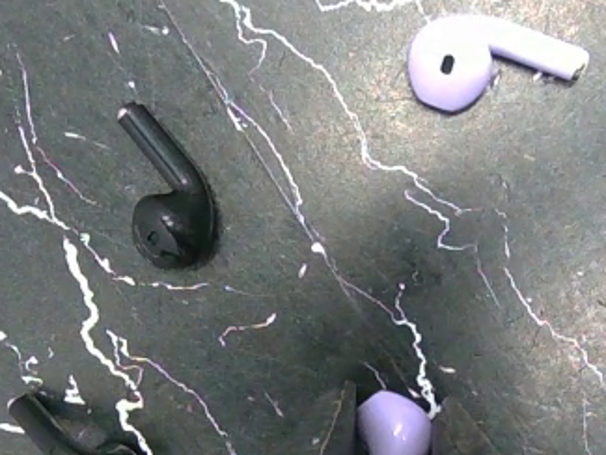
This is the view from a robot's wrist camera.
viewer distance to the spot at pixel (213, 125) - 5.9 in.
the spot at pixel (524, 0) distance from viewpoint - 5.5 in.
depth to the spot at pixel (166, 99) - 6.0 in.
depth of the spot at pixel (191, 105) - 6.0 in.
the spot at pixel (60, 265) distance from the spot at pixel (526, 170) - 3.8 in.
